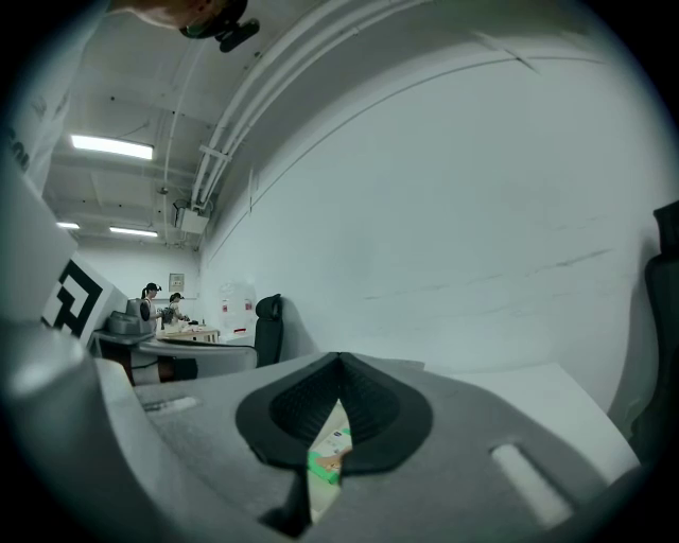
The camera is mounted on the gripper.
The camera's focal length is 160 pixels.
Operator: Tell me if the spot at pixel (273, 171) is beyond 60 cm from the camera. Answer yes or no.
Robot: yes
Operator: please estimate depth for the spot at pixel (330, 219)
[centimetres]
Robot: approx. 83.3 cm
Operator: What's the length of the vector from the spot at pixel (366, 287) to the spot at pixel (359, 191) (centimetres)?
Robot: approx. 46.6 cm
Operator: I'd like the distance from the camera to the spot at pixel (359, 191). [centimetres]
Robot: approx. 73.2 cm
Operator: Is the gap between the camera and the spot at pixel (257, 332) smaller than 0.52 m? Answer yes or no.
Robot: no
